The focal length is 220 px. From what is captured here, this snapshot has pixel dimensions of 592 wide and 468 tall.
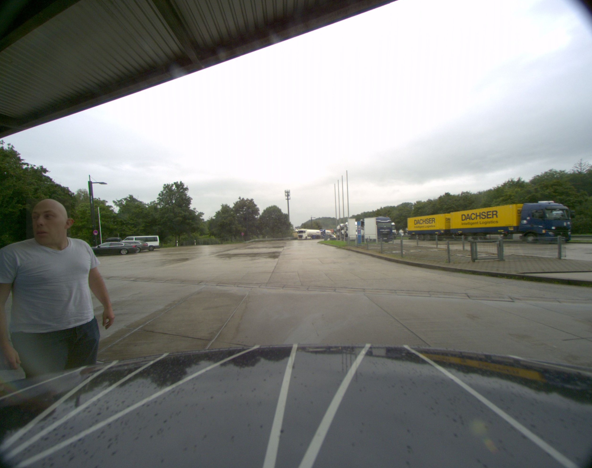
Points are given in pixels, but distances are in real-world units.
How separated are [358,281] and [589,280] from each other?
20.0ft

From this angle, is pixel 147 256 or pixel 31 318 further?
pixel 147 256

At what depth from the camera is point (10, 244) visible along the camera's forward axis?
128 cm

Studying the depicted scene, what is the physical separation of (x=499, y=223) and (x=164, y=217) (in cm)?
5017

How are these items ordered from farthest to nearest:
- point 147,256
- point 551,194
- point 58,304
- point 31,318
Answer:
1. point 551,194
2. point 147,256
3. point 58,304
4. point 31,318

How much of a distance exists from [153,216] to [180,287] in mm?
41350

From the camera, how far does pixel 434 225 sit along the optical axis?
3221cm

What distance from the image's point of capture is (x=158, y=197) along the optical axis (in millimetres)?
42413

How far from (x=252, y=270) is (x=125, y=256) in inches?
724

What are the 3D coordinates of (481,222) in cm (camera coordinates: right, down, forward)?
(2159, -132, 2517)

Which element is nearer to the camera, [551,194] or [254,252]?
[254,252]

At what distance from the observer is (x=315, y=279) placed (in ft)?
25.9

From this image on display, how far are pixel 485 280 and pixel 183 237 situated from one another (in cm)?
6135

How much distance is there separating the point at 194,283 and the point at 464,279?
939cm

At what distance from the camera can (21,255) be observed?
132cm

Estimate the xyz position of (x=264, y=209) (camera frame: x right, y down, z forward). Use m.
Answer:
(-10.09, -7.37, 66.80)

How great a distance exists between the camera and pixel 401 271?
8.92m

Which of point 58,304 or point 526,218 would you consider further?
point 526,218

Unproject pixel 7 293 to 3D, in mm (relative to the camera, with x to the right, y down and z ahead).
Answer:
(-1766, 367, 1304)

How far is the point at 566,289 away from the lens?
5531 mm

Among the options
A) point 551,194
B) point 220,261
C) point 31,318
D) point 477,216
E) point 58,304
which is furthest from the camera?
point 551,194

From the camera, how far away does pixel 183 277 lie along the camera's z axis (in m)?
8.86

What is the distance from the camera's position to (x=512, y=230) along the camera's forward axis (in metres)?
22.2
